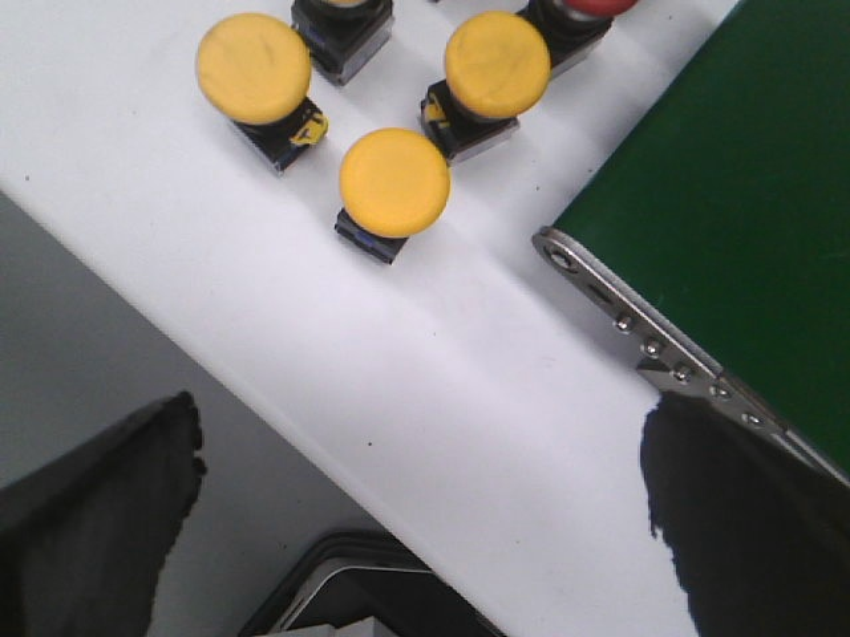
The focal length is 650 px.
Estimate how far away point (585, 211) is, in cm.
23.5
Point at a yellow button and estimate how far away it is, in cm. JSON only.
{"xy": [255, 69], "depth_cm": 21.9}
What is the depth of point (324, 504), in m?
1.075
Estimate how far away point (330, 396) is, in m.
0.286
